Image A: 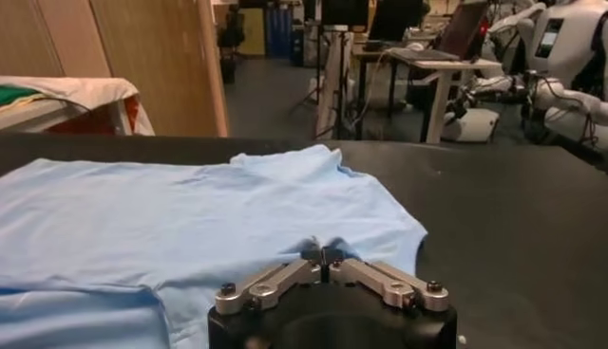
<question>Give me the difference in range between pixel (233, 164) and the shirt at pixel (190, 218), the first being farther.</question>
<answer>0.10 m</answer>
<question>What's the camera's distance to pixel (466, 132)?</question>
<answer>2.57 m</answer>
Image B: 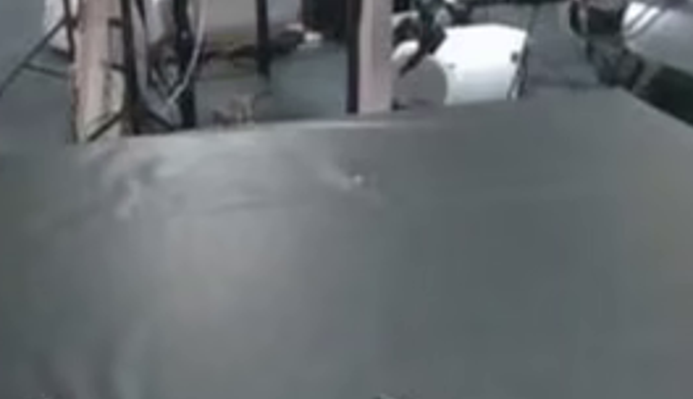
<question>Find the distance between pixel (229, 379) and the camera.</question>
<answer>0.37 m</answer>
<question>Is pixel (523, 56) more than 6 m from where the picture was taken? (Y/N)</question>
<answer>N</answer>
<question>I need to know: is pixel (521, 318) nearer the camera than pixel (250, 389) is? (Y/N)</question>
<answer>N</answer>
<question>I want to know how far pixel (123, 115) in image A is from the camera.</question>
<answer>1.17 m</answer>
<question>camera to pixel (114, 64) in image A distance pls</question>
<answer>1.65 m</answer>
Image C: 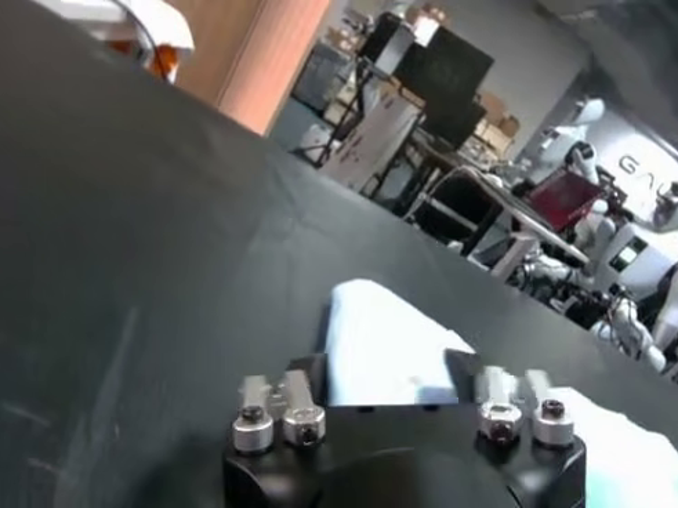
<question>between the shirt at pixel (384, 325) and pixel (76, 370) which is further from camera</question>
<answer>the shirt at pixel (384, 325)</answer>
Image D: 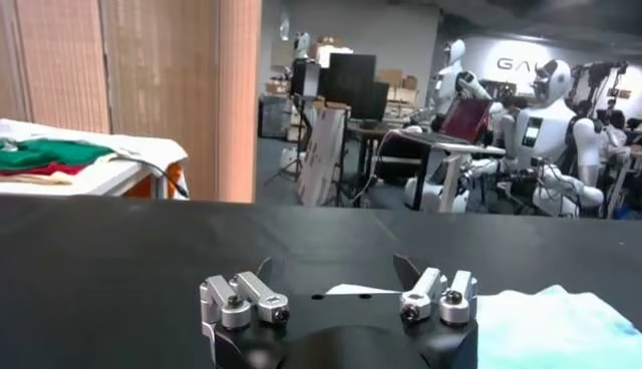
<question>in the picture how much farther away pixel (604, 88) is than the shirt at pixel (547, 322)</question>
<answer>1.85 m</answer>
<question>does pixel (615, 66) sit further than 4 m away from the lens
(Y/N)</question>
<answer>N</answer>
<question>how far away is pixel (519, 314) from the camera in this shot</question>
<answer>0.28 m</answer>
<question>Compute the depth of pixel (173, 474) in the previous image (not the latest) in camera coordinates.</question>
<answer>0.16 m</answer>
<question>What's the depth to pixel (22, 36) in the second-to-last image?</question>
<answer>0.39 m</answer>
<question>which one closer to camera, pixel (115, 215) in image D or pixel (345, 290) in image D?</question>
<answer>pixel (345, 290) in image D</answer>
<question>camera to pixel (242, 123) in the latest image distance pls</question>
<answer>1.50 m</answer>
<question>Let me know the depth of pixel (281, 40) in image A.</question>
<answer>5.91 m</answer>
